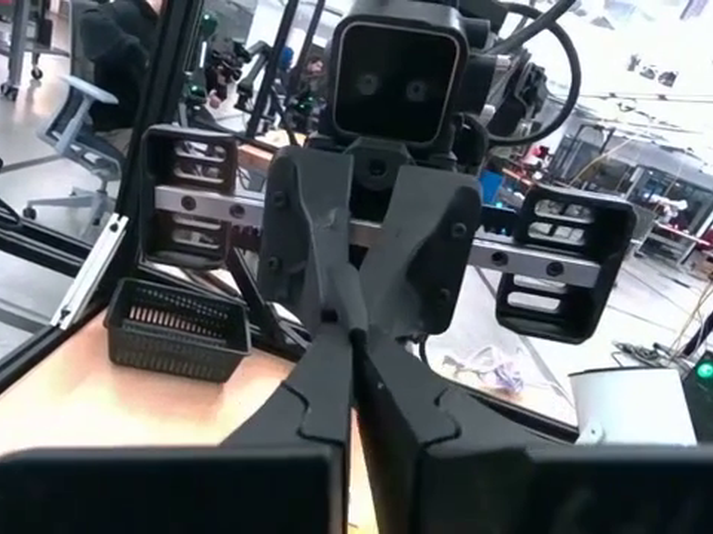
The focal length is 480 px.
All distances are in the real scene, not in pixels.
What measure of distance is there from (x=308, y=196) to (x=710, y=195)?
5.524 metres

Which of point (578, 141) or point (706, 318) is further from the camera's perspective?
point (578, 141)

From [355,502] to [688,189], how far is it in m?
5.289

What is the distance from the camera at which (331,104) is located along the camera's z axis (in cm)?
19.3

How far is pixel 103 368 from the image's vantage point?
479 millimetres

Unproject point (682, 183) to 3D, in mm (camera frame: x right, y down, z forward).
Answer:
(2979, -772, 4715)

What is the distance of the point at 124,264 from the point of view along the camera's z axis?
0.584m

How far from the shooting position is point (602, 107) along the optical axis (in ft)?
16.419

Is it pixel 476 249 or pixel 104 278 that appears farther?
pixel 104 278

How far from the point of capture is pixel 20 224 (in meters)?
0.622

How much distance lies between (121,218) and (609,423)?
599 mm

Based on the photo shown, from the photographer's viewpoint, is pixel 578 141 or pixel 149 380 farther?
pixel 578 141

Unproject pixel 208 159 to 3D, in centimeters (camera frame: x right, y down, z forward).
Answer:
(-6.1, -4.4, 19.3)

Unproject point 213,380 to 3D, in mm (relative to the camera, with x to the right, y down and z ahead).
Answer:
(-160, 126, 523)

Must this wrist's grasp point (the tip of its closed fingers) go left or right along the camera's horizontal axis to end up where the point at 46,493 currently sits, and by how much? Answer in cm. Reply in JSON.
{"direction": "left", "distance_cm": 2.1}

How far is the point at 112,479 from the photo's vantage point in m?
0.032

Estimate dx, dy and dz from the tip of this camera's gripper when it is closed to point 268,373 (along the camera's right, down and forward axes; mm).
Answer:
(-110, 113, 479)

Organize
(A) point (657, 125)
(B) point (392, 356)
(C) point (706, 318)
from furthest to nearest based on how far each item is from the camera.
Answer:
(A) point (657, 125) > (C) point (706, 318) > (B) point (392, 356)

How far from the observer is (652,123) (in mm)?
4855

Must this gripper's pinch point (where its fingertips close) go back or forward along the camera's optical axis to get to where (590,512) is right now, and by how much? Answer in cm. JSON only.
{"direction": "back", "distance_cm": 7.3}

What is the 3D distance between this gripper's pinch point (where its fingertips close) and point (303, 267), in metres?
0.068

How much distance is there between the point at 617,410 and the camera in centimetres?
53.2

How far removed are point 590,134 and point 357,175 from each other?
530.4cm

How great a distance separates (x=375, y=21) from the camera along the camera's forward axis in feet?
0.569

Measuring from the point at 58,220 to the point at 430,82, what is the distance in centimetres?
221.8

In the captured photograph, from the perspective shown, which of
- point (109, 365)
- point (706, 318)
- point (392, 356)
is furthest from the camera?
point (706, 318)

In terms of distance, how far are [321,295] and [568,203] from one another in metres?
0.115
